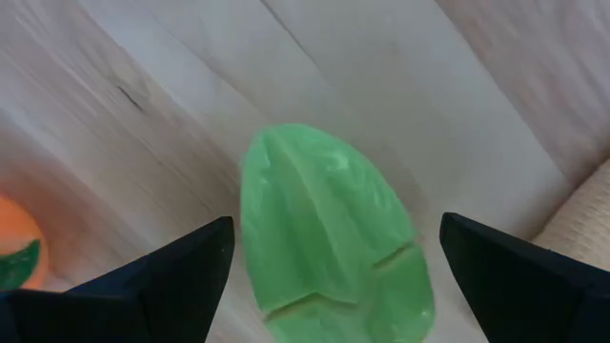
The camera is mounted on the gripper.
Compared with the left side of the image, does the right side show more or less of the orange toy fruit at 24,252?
less
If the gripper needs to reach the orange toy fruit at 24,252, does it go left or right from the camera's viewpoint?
left
